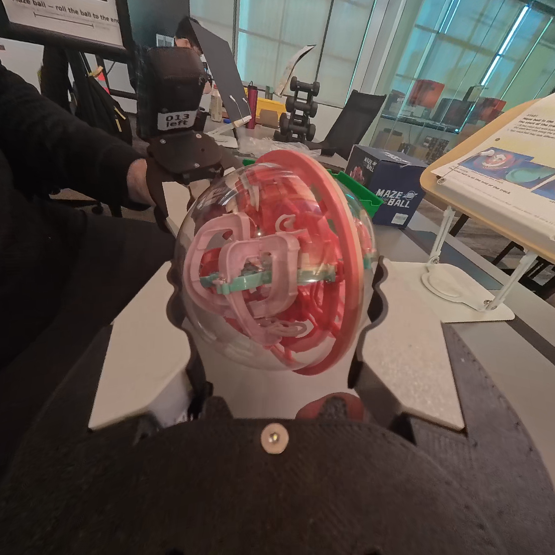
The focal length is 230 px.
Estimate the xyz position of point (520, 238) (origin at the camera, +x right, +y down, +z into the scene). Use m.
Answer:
(0.331, -0.053, 0.317)

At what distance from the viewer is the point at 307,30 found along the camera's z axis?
3985 mm

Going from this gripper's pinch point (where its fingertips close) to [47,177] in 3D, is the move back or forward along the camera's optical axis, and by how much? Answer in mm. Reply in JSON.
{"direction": "forward", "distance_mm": 168}

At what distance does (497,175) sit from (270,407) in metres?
0.49

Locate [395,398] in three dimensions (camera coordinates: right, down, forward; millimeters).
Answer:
(31, 32, 61)

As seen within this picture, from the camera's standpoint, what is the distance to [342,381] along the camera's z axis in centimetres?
27.9

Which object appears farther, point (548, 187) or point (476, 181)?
point (476, 181)

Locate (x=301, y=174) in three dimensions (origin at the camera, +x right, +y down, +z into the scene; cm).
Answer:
(1.4, -5.9, 13.4)

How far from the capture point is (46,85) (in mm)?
879

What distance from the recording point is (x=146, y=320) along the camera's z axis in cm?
8.4

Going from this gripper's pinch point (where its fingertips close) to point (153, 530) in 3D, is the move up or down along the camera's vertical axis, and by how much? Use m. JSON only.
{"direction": "down", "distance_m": 0.056}

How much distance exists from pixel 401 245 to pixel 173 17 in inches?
143.42

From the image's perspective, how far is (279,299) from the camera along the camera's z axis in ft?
0.39

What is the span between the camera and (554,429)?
0.28 m

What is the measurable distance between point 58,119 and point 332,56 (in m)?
5.70

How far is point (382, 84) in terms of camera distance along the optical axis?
4368 mm

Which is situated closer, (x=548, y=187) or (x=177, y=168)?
(x=177, y=168)

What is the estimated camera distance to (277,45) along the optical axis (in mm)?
4027

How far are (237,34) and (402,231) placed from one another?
202.08 inches

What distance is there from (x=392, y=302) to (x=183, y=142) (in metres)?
0.27

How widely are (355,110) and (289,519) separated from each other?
203.5cm

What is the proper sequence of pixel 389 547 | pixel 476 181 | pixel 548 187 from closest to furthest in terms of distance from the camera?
pixel 389 547
pixel 548 187
pixel 476 181

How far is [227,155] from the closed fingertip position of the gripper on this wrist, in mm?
186

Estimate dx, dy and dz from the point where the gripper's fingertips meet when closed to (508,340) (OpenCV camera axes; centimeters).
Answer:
(38.5, 11.9, 23.5)

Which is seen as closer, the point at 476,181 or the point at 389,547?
the point at 389,547

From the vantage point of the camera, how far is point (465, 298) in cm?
44.7

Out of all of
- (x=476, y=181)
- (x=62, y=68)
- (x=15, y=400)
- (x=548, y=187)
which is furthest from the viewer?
(x=62, y=68)
